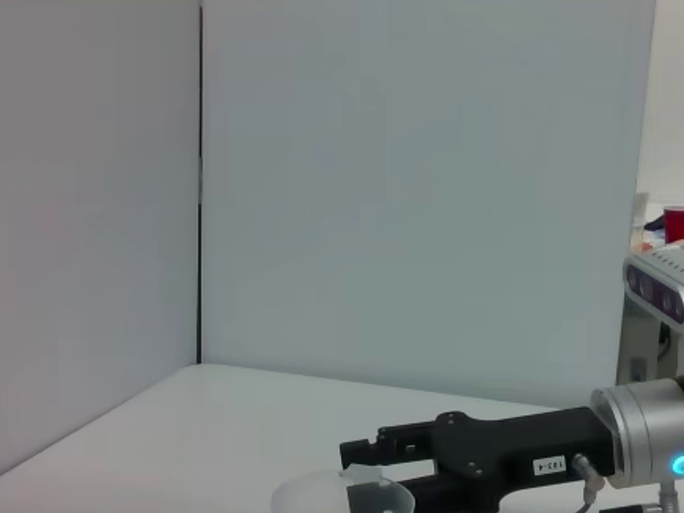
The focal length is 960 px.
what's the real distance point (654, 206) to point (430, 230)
1784 mm
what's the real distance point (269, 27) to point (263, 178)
139 mm
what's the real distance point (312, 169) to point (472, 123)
157 mm
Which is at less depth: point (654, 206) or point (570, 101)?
Point (570, 101) is the nearer one.
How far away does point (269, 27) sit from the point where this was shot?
Point (269, 27) sits about 893 mm away.
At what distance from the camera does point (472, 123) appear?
Looks like 851 mm.
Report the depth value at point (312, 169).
I'd say 904 mm.
